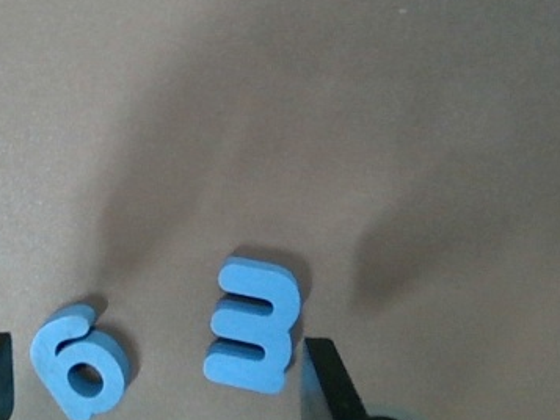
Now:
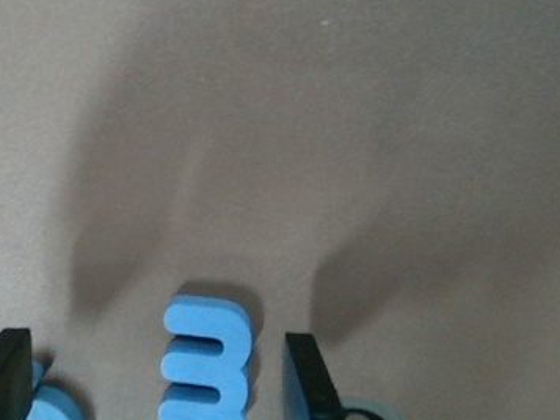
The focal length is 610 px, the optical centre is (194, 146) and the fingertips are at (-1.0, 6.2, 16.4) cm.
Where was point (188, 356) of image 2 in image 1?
[238, 314]
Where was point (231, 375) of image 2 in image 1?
[277, 335]
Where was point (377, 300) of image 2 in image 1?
[417, 275]
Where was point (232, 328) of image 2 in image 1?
[283, 291]
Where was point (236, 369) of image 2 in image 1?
[282, 330]
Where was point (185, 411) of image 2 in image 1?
[229, 365]
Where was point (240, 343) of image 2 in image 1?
[289, 306]
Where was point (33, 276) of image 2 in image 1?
[94, 226]
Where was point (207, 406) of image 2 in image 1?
[251, 363]
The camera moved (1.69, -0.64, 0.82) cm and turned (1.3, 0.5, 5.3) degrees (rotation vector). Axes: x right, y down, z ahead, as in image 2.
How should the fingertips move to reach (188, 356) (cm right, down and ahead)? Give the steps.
Match in image 1: (238, 314)
Lens distortion: small
Without the rotation = (238, 314) rotated by (-1.3, -0.5, -5.3) degrees = (249, 324)
Disparity in x = 249 - 188 = 61 px
Pixels from centre = 249 - 194 = 55 px
Depth = (focal length · move right - pixels from centre · move ahead) / disparity = (610 · 1.69 - 55 · 0.82) / 61 = (1030.9 - 45.1) / 61 = 985.8 / 61 = 16.2 cm
Right of the camera = (x - centre x) · depth / focal length = (188 - 194) · 16.2 / 610 = -0.2 cm
Down from the camera = (y - centre y) · depth / focal length = (356 - 146) · 16.2 / 610 = 5.6 cm
Offset = (right, down, depth) - fingertips = (-0.2, 5.6, 16.2) - (-1.0, 6.2, 16.4) = (0.8, -0.6, -0.2) cm
Between the fingers? yes
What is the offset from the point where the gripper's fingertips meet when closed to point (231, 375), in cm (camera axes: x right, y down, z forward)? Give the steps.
Match in image 1: (277, 335)
Lens distortion: small
Without the rotation = (277, 335) rotated by (-1.3, -0.5, -5.3) degrees = (290, 342)
Disparity in x = 290 - 231 = 59 px
Pixels from centre = 290 - 194 = 96 px
Depth = (focal length · move right - pixels from centre · move ahead) / disparity = (610 · 1.69 - 96 · 0.82) / 59 = (1030.9 - 78.72) / 59 = 952.18 / 59 = 16.1 cm
Right of the camera = (x - centre x) · depth / focal length = (231 - 194) · 16.1 / 610 = 1.0 cm
Down from the camera = (y - centre y) · depth / focal length = (375 - 146) · 16.1 / 610 = 6.0 cm
Offset = (right, down, depth) - fingertips = (1.0, 6.0, 16.1) - (-1.0, 6.2, 16.4) = (2.0, -0.2, -0.3) cm
Between the fingers? maybe
